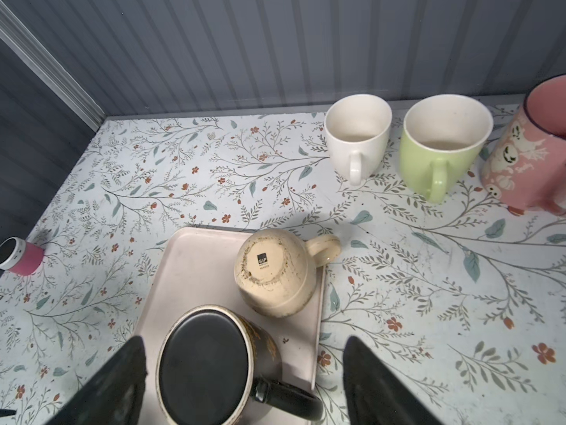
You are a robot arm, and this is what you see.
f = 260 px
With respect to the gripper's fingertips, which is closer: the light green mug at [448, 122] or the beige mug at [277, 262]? the beige mug
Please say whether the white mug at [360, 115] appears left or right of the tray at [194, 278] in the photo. right
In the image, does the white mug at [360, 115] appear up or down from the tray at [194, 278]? up
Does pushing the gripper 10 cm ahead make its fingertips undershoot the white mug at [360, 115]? yes
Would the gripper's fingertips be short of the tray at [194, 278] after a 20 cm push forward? yes
